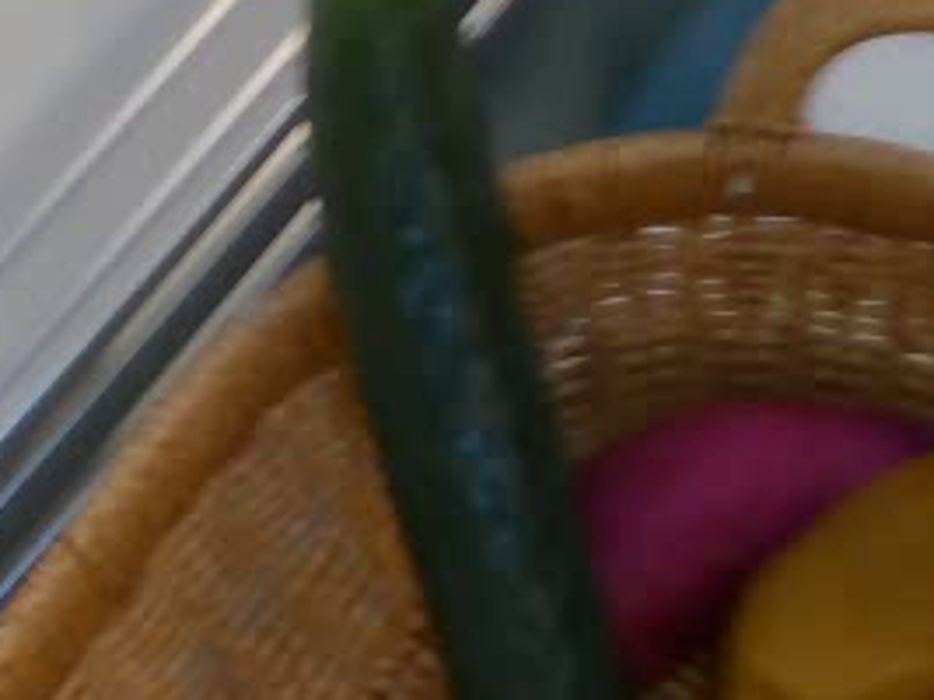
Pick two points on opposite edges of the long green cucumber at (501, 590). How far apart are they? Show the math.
True size ~ 3.4 cm
Edge pixels: (428, 611), (590, 566)
Size in pixels = sqrt((590 - 428)**2 + (611 - 566)**2) = 168 px
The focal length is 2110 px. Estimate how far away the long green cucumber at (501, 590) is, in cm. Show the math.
Depth = focal length * true size / size in pixels = 2110 * 3.4 / 168 = 42.7 cm
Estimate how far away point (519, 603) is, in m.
0.413
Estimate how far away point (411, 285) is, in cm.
42.3
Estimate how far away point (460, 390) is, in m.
0.419
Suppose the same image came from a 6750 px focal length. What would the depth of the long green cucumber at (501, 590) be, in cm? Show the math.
Depth = focal length * true size / size in pixels = 6750 * 3.4 / 168 = 136.6 cm
